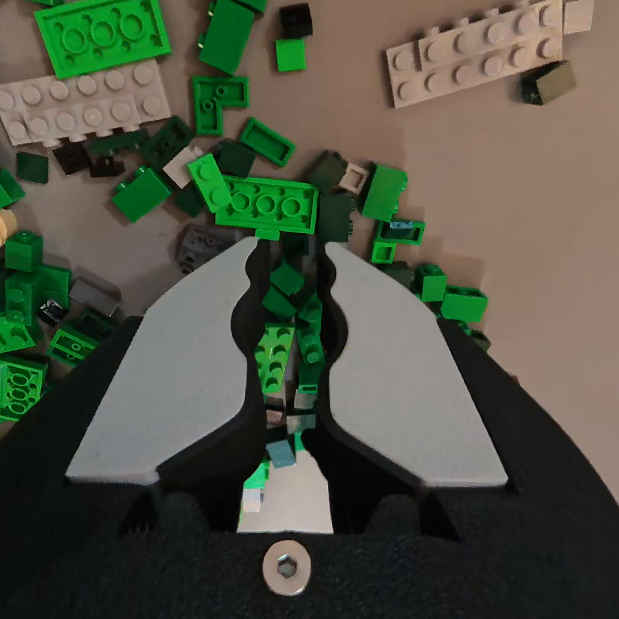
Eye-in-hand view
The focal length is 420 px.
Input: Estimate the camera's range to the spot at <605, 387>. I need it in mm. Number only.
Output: 187
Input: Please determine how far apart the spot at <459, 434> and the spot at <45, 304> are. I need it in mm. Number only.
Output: 135
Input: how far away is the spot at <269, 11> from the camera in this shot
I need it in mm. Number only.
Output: 108
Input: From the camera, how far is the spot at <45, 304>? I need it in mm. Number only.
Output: 140
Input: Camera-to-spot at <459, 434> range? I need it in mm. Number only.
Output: 72
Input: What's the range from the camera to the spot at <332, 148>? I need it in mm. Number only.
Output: 128
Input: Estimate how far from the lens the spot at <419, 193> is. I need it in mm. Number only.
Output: 138
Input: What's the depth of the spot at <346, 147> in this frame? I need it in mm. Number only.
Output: 128
